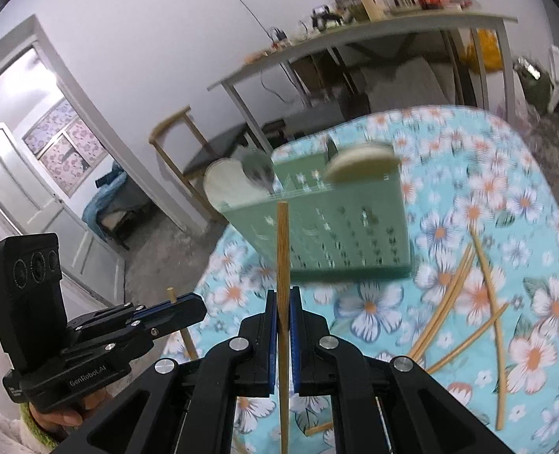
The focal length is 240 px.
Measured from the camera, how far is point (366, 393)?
2.04 inches

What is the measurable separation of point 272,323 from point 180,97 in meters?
1.61

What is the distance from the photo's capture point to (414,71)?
2.897ft

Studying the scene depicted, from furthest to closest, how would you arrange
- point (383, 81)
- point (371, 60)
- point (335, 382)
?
point (371, 60), point (383, 81), point (335, 382)

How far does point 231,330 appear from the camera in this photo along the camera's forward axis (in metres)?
0.30

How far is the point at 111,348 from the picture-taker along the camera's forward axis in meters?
0.09

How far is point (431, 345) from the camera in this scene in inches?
6.83

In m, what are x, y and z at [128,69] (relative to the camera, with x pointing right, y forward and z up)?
(-0.886, 0.982, 0.941)

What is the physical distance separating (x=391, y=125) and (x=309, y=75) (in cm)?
124.5

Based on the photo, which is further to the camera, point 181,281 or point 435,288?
point 181,281

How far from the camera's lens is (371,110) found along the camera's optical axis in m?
0.98

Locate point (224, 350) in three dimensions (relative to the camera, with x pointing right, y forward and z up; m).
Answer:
(-0.018, 0.072, -0.041)

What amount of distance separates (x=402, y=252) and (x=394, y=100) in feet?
3.52

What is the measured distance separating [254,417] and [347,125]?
54.9cm

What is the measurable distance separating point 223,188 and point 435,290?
260 millimetres

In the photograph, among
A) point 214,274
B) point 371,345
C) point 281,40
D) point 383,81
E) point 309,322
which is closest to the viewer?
point 309,322

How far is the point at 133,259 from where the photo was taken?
1.86m

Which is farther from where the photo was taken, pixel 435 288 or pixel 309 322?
pixel 435 288

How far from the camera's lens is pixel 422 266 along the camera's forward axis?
0.769 feet

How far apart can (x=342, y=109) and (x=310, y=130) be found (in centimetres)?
19.4

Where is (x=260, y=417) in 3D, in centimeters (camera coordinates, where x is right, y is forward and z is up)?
(-2.1, 19.7, -20.2)

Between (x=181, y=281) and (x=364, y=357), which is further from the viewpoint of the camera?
(x=181, y=281)

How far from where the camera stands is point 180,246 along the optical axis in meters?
1.55
